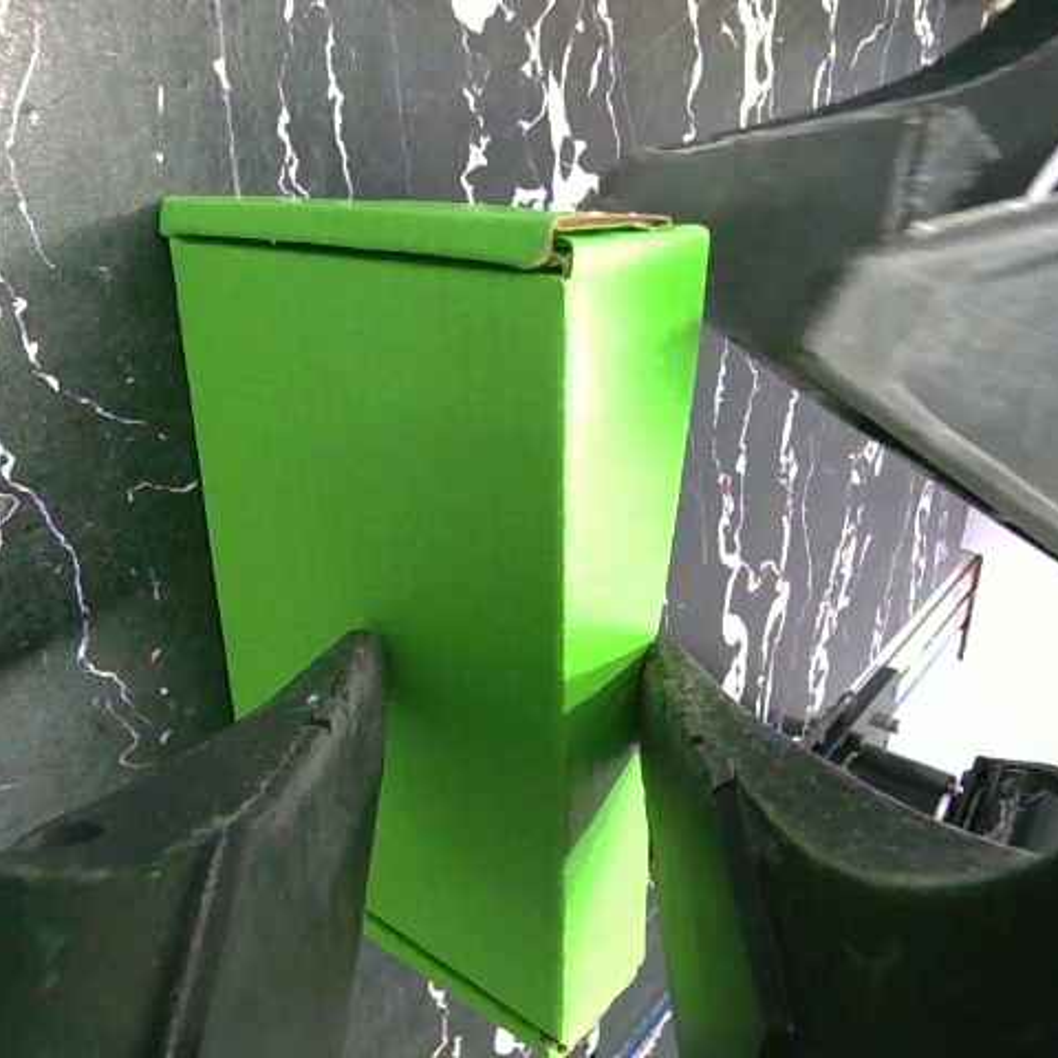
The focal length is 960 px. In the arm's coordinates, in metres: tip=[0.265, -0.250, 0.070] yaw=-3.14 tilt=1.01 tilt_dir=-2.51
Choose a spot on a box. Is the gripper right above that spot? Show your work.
Box: pixel (439, 351)
Going straight down, the gripper lands at: (266, 563)
Error right in the image ≈ -0.017 m (as if seen from straight overhead; perspective puts the point's pixel right of the landing spot)
Error up in the image ≈ 0.049 m
Image right, in the arm's axes = (cos(yaw), sin(yaw)) = (cos(-3.14), sin(-3.14)) = (-1.000, -0.002)
Image up, in the arm's axes = (-sin(yaw), cos(yaw)) = (0.002, -1.000)
Move = error right · image right + error up · image up = -0.017 · (-1.000, -0.002) + 0.049 · (0.002, -1.000) = (0.017, -0.049) m
New position = tip + move = (0.265, -0.250) + (0.017, -0.049) = (0.282, -0.299) m
Length of the move = √(0.017² + (-0.049)²) = 0.052 m
Lined up (within 0.02 m)? 0.052 ≥ 0.02, so no
